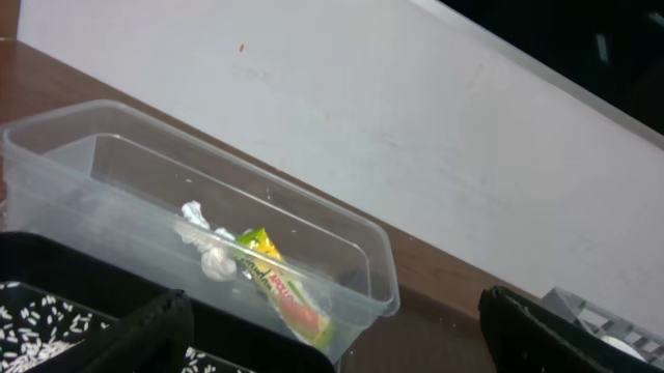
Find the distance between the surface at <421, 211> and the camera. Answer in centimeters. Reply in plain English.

Close to 64.6 centimetres.

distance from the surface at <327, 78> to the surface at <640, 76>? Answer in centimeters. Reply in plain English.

It's about 51.7 centimetres.

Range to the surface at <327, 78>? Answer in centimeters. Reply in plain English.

That's 56.7 centimetres.

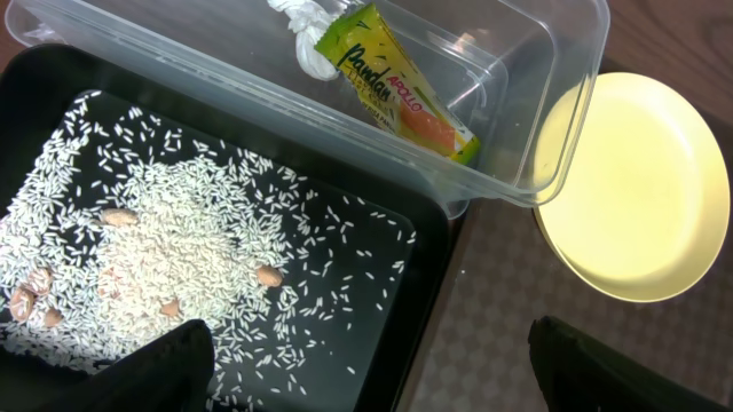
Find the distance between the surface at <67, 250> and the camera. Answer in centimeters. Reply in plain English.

Close to 23.1 centimetres.

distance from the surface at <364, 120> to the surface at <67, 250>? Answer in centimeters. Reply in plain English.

It's about 21.0 centimetres.

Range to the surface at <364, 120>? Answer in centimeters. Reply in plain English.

That's 26.8 centimetres.

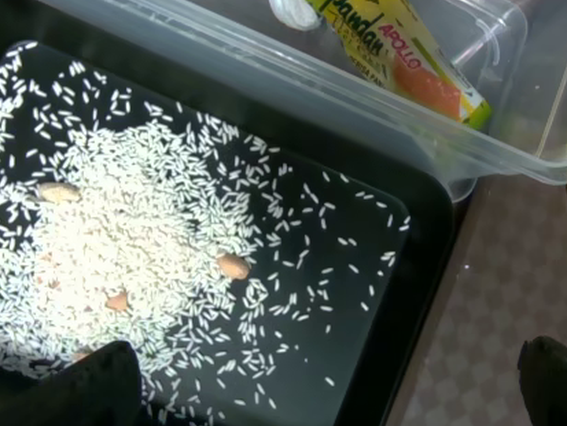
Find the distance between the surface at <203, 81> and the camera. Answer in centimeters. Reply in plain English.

Close to 23.6 centimetres.

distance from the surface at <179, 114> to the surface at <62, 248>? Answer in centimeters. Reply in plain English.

It's about 9.6 centimetres.

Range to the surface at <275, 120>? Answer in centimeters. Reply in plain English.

That's 24.5 centimetres.

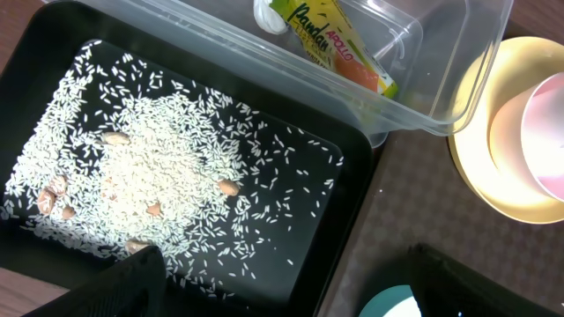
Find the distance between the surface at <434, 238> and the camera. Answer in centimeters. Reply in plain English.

Close to 27.8 centimetres.

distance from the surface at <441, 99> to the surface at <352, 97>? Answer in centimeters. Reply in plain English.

It's about 7.9 centimetres.

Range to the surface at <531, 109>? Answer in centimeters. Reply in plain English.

That's 27.1 centimetres.

